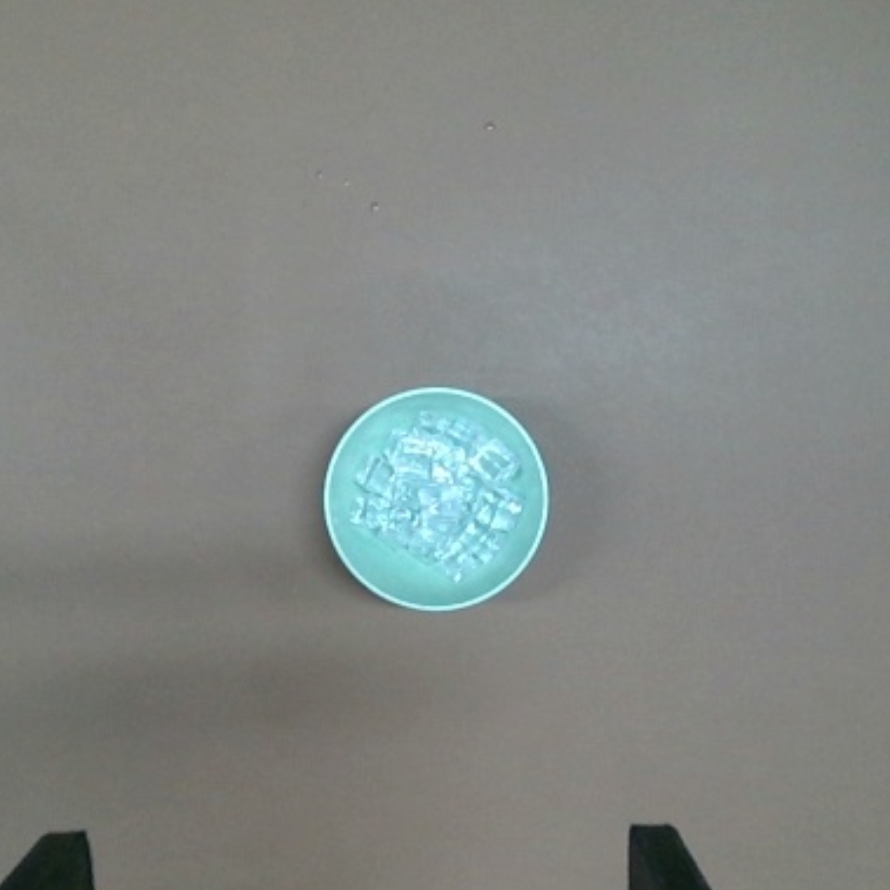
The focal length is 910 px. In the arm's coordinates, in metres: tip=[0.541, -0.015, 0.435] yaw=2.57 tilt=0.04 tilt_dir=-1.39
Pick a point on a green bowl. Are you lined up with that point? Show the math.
Green bowl: at (381, 567)
Spot straight below the gripper: (416, 550)
Gap right in the image ≈ -0.022 m
Gap up in the image ≈ -0.009 m
Image right, in the arm's axes = (cos(yaw), sin(yaw)) = (cos(2.57), sin(2.57)) = (-0.841, 0.541)
Image up, in the arm's axes = (-sin(yaw), cos(yaw)) = (-0.541, -0.841)
Move = gap right × image right + gap up × image up = -0.022 × (-0.841, 0.541) + (-0.009) × (-0.541, -0.841) = (0.023, -0.004) m
Goal = tip + move = (0.541, -0.015) + (0.023, -0.004) = (0.564, -0.019) m
Distance to move = √(0.023² + (-0.004)²) = 0.023 m
Lined up (within 0.02 m)? 0.023 ≥ 0.02, so no
